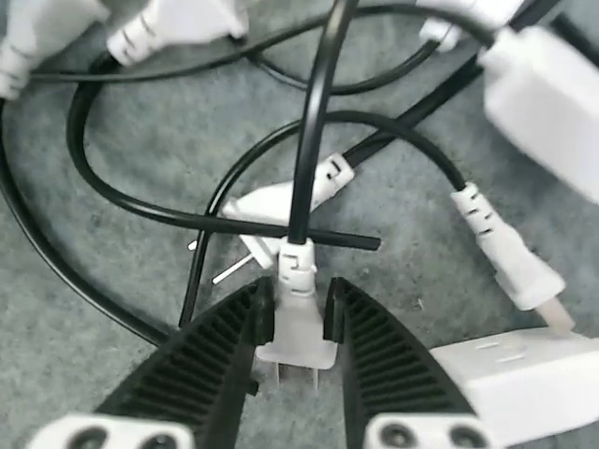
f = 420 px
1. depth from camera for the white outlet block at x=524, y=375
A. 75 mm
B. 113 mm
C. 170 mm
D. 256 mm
B
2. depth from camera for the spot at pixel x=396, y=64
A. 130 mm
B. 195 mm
A
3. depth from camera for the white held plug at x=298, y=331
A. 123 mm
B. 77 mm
A
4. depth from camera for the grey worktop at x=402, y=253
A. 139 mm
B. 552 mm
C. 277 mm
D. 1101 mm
A
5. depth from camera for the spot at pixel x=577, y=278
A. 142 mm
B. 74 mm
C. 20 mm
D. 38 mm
A
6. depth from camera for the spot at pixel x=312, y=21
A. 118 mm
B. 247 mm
A
